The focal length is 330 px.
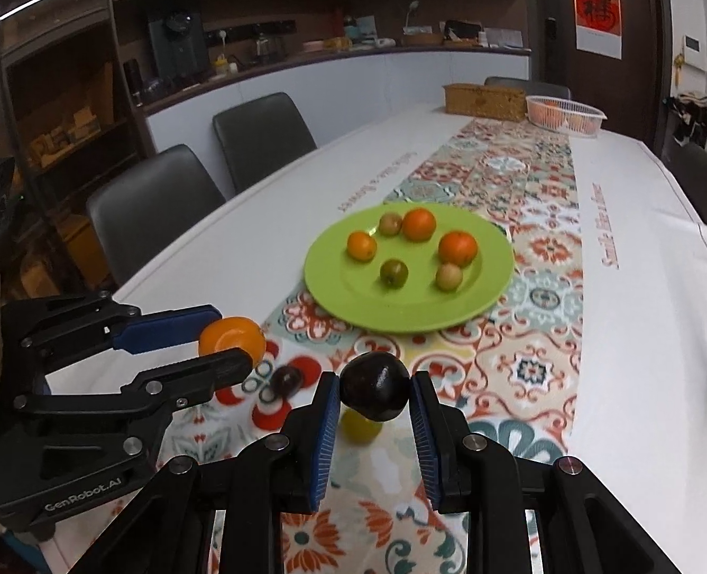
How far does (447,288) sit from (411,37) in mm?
2095

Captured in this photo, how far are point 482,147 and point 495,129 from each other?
0.627ft

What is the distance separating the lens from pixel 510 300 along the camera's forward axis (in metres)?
0.29

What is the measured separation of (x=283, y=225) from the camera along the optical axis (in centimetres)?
46.8

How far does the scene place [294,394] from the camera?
0.24 metres

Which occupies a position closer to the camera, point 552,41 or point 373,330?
point 373,330

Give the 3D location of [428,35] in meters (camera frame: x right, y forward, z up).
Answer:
(0.432, 1.547, 1.577)

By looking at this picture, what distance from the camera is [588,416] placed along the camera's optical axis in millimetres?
183

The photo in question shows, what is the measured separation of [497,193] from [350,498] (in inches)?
17.78

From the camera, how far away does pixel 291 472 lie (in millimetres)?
70

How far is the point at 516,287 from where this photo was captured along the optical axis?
0.974 ft

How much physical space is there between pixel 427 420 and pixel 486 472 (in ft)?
0.09

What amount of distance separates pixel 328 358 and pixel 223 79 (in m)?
1.13

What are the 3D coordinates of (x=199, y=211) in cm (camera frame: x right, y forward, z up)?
(-44.4, 84.4, 21.5)

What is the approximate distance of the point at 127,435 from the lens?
7.8cm

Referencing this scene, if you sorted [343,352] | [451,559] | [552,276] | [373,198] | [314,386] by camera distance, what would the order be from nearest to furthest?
[451,559] < [314,386] < [343,352] < [552,276] < [373,198]

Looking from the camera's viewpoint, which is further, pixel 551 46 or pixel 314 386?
pixel 551 46

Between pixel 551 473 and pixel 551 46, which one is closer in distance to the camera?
pixel 551 473

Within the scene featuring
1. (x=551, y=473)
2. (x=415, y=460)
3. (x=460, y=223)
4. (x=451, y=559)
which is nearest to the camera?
(x=551, y=473)

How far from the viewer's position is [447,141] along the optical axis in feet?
2.24

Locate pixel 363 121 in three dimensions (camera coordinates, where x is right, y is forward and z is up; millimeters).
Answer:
(42, 1662, 929)

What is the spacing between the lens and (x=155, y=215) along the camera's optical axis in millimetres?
762

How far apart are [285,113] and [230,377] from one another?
4.000 feet
